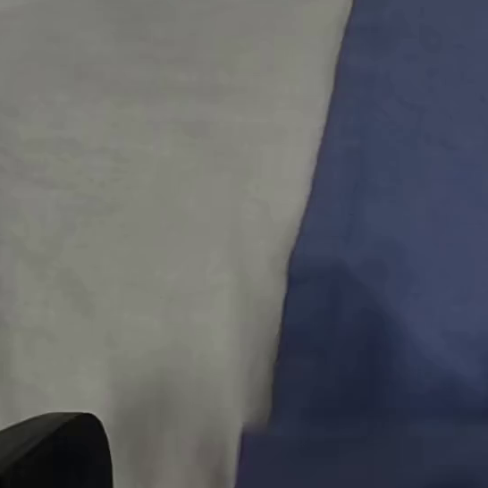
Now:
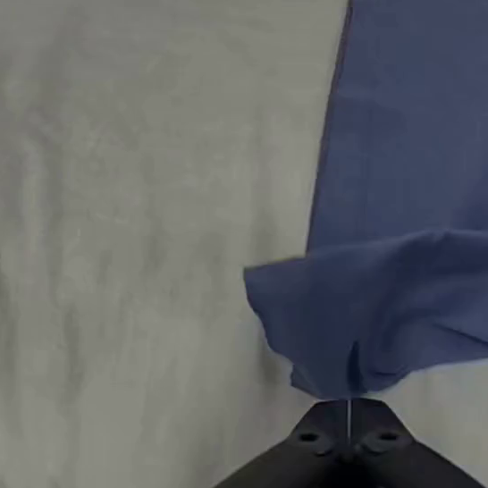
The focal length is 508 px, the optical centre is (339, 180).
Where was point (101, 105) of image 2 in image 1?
[42, 246]
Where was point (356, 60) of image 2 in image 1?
[350, 135]
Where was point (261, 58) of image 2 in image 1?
[231, 148]
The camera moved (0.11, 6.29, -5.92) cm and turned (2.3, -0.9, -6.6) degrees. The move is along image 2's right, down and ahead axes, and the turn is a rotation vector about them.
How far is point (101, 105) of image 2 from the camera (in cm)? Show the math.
Match in image 1: (42, 246)
Lens distortion: too large to triangulate
Depth ≈ 25.6 cm
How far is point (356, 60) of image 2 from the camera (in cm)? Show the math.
Match in image 1: (350, 135)
Lens distortion: small
Without the rotation = (350, 135) rotated by (-2.3, 0.9, 6.6) degrees = (362, 157)
Shift in y = 157 − 60 = 97 px
Pixels from centre = 157 − 180 = -23 px
Depth = (focal length × move down − pixels from centre × move ahead) / shift = (508 × 6.29 − (-23) × (-5.92)) / 97 = (3195.32 − 136.16) / 97 = 3059.16 / 97 = 31.5 cm
